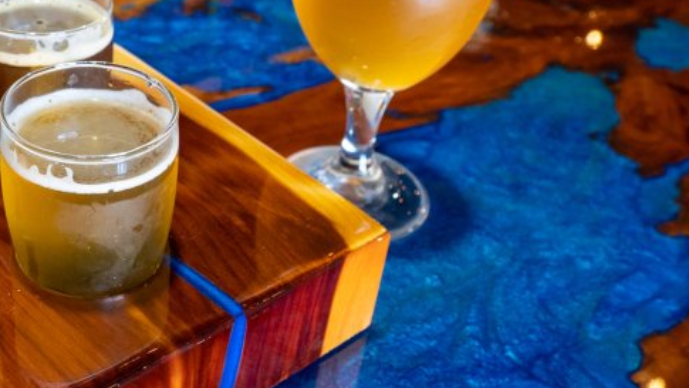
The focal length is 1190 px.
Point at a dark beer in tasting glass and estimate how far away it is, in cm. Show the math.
Location: (88, 175)
Edges: (85, 63), (90, 297)
Apparent span = sqrt((90 - 85)**2 + (297 - 63)**2) = 234 px
Real span ~ 7.3 cm
Distance from the camera = focal length * real span / apparent span = 1190 * 7.3 / 234 = 37.1 cm
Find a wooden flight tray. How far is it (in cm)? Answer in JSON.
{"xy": [29, 378], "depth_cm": 34.4}
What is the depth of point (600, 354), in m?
0.41
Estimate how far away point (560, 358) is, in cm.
41.1
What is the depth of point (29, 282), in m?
0.38
